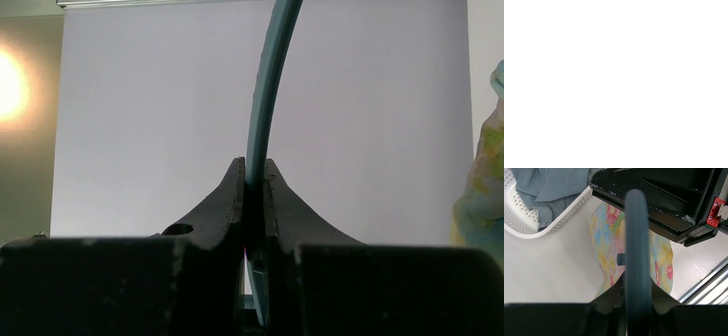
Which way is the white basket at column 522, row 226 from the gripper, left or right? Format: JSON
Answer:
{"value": "left"}
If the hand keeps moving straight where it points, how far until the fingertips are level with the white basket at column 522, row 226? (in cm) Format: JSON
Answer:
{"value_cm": 26.6}
